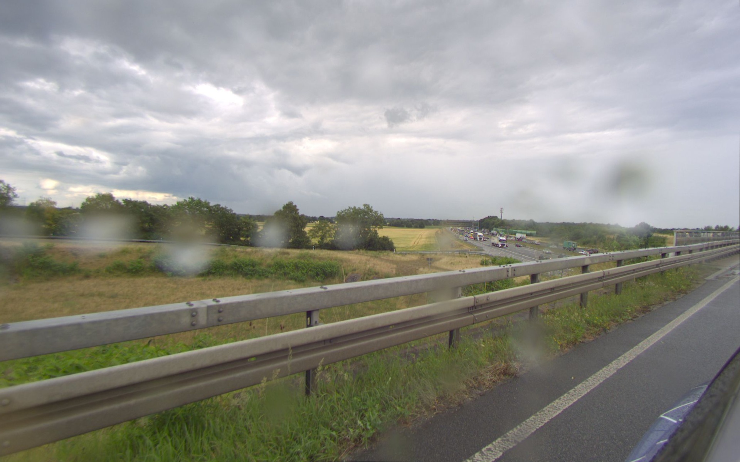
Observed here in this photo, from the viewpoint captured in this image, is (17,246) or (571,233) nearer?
(571,233)

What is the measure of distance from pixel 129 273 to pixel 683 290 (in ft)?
282

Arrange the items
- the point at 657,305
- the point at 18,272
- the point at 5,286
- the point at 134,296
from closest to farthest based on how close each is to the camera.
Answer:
the point at 657,305 → the point at 134,296 → the point at 5,286 → the point at 18,272

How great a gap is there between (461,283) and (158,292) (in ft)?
155

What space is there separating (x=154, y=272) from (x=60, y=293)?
19.4 m

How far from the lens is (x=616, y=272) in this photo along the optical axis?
737 centimetres

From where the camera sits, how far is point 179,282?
70.1m

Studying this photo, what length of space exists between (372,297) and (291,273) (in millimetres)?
21385

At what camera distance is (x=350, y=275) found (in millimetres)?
75058

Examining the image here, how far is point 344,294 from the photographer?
213 ft

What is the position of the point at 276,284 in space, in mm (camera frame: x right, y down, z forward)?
(-16472, 10425, 71627)

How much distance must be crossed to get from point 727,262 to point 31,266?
9107 cm

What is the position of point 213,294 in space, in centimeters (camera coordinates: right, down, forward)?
(-2441, 1047, 6156)

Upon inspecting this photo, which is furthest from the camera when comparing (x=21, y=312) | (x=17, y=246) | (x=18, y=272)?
(x=17, y=246)

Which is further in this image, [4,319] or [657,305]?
[4,319]

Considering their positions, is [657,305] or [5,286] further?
[5,286]

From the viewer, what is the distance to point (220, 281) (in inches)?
2849

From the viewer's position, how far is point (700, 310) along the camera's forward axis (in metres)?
6.84

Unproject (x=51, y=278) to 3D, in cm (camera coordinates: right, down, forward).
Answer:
(-5583, 892, 6811)

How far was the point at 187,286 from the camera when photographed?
67363 millimetres

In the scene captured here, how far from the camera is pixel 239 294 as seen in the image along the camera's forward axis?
6203 cm

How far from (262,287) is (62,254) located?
41.2m

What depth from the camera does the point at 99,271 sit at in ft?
240
